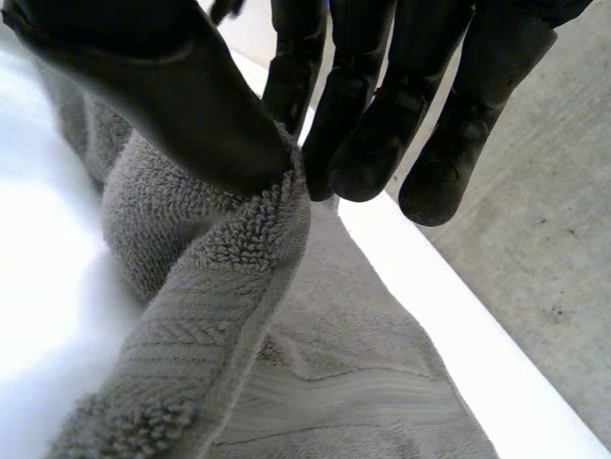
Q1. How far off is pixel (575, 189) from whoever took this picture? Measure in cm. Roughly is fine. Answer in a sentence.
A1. The depth of pixel (575, 189) is 56 cm.

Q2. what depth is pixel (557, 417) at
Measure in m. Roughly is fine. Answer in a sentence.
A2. Looking through the camera, pixel (557, 417) is about 0.50 m away.

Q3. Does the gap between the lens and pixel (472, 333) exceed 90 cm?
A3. No.

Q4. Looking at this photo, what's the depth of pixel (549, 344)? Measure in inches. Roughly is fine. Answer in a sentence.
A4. Along the camera's viewing axis, pixel (549, 344) is 22 in out.

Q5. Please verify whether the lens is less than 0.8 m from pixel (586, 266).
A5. Yes.

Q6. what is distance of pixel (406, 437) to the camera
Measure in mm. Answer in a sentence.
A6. Pixel (406, 437) has a depth from the camera of 248 mm.

